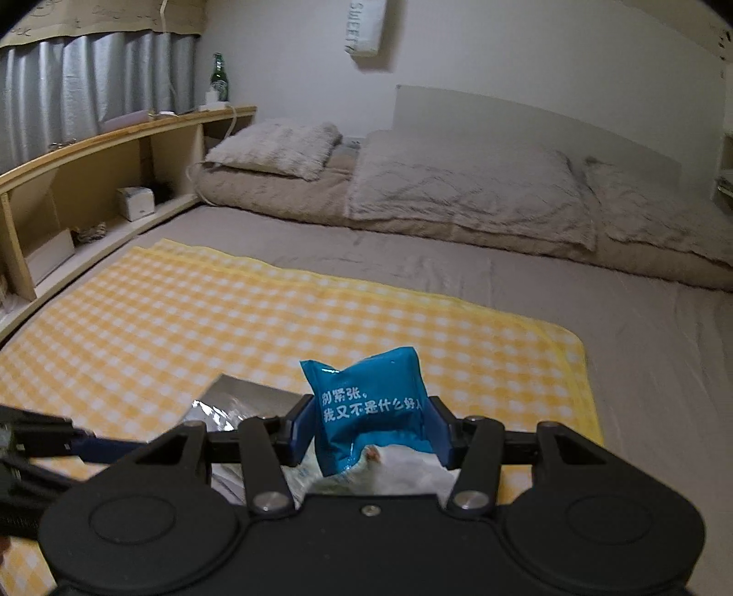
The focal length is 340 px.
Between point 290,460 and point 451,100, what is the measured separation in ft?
4.020

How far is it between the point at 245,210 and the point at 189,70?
32.26 inches

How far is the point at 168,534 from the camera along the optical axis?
40 millimetres

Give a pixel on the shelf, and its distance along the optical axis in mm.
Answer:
[115,152], 759 mm

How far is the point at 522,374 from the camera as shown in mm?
470

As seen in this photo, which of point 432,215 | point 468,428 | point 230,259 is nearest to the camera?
point 468,428

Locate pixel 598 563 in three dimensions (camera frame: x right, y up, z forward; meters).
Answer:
(0.034, -0.037, 0.033)

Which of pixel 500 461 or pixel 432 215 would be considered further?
pixel 432 215

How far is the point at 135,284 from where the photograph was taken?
0.585m

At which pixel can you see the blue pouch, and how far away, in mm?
[370, 403], 137 mm

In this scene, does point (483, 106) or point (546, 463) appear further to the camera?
point (483, 106)

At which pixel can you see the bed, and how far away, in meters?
(641, 330), 0.564 meters

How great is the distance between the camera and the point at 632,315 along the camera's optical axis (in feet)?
1.995

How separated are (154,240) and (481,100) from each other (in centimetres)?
111.1

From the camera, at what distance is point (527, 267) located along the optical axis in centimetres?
76.6

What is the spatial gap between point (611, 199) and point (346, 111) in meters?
0.960

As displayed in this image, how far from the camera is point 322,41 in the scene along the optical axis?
36.52 inches

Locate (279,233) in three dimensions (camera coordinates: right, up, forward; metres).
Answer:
(-0.246, 0.220, 0.842)

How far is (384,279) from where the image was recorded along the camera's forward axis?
67.1 cm

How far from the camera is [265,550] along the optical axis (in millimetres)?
42
